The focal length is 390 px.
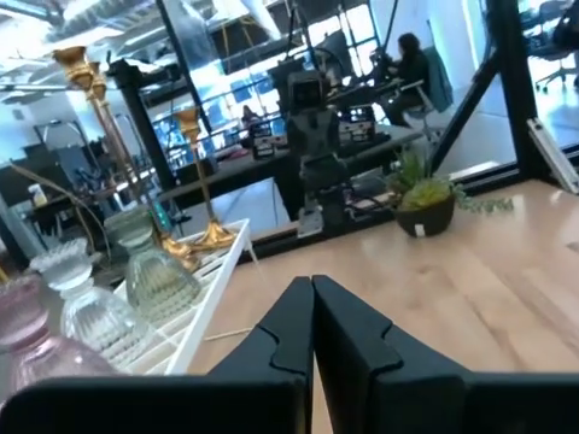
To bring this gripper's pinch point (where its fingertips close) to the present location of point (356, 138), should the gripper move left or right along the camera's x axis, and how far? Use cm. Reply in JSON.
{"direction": "right", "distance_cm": 9.6}

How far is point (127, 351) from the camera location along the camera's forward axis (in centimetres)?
27.5

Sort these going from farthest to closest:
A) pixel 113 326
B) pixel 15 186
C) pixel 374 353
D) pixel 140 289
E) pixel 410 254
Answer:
pixel 15 186 > pixel 410 254 > pixel 140 289 > pixel 113 326 > pixel 374 353

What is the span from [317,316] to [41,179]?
4.737 metres

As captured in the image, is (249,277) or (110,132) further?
(249,277)

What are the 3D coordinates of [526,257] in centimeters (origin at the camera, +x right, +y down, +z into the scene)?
(28.9, 4.9, 48.8)

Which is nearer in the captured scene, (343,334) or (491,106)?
(343,334)

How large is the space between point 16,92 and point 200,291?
514.3 centimetres

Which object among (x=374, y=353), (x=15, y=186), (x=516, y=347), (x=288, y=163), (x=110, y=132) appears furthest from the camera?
(x=15, y=186)

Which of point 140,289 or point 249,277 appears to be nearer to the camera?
point 140,289

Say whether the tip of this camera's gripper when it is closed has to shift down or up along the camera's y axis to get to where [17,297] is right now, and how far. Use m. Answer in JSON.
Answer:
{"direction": "down", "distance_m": 0.023}

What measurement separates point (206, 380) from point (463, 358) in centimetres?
38.9

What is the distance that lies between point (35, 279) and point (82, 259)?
0.067 m

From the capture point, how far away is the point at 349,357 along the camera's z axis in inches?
2.73

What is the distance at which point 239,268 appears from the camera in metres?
0.779

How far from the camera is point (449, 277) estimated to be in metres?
0.503

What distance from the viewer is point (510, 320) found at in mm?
394

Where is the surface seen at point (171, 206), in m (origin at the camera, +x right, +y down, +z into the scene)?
(-0.350, -0.030, 1.145)

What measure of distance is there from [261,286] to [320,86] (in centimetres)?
33.4

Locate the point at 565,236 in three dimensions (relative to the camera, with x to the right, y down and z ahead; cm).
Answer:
(34.4, 2.5, 50.2)

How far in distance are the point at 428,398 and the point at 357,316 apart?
0.121 feet

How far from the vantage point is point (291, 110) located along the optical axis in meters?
0.581

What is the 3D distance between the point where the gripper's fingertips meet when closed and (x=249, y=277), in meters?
0.618

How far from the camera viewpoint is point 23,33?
3.846 metres

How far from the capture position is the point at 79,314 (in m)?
0.269

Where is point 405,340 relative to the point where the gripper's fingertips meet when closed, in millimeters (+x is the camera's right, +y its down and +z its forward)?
(15, 1, -41)

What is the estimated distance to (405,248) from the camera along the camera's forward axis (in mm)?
615
